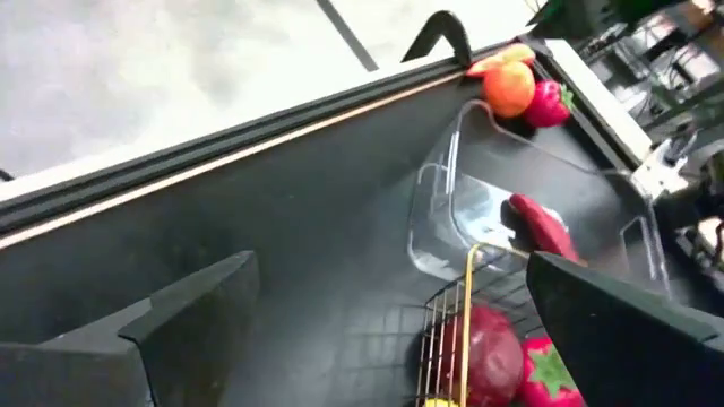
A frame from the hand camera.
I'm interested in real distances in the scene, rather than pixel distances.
> Report the point-to-point distance between the point at x=567, y=373 and the point at x=276, y=184. Tell me briefly.
I'd say 32.7 centimeters.
> Would the point at x=640, y=227 be farther from the viewpoint than the point at x=567, y=373? Write 1 for yes and 0 for no.
1
> Depth comparison between the point at x=276, y=184 and the point at x=561, y=115: which is farther? Tell me briefly.
That would be the point at x=561, y=115.
